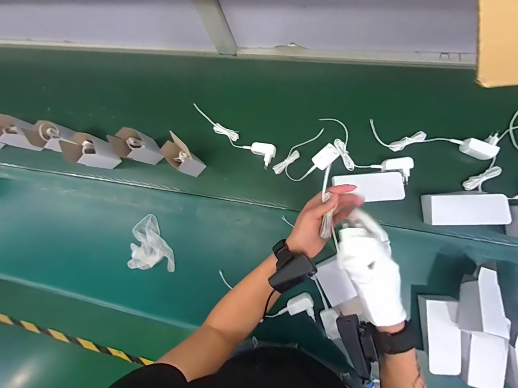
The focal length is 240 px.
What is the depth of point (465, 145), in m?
0.53
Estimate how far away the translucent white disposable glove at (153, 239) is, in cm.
67.0
